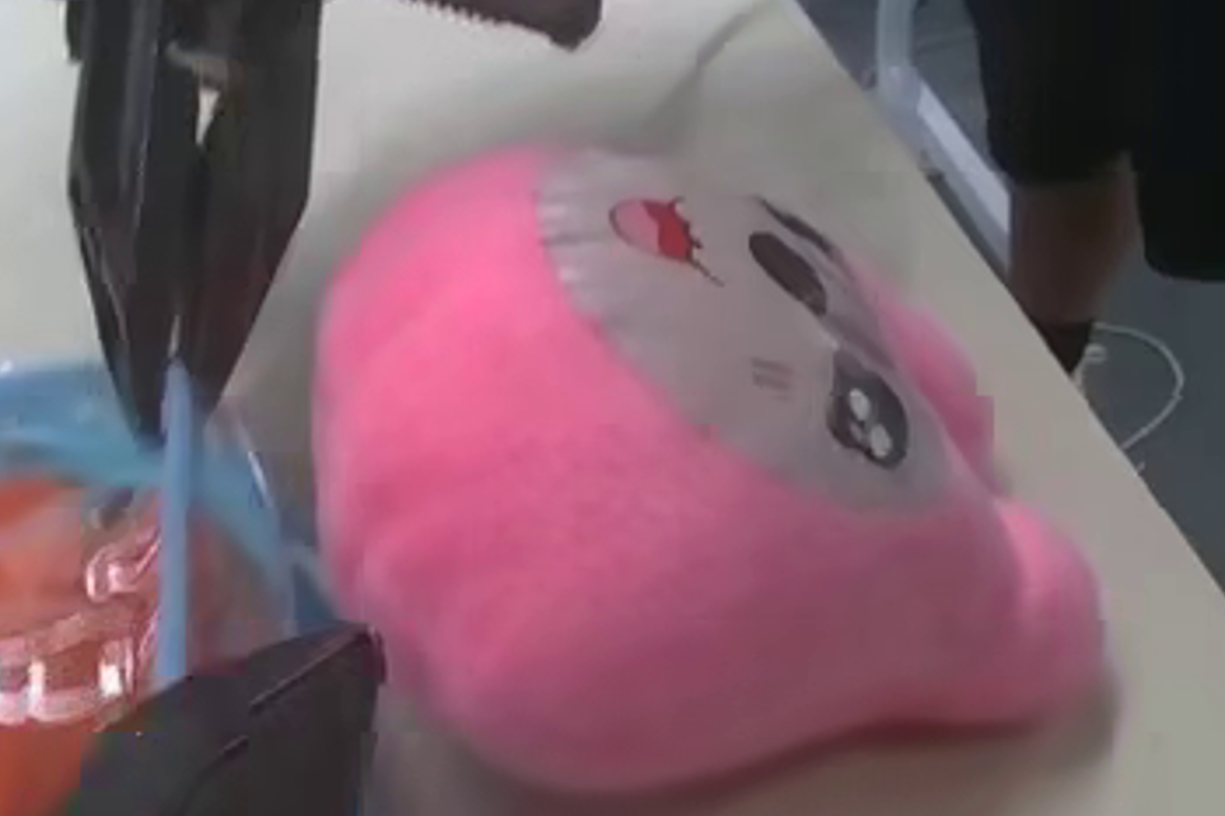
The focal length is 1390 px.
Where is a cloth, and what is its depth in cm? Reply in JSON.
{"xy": [670, 527], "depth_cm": 14.4}
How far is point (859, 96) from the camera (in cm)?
35.3
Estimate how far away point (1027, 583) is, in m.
0.173
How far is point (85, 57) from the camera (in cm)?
20.0
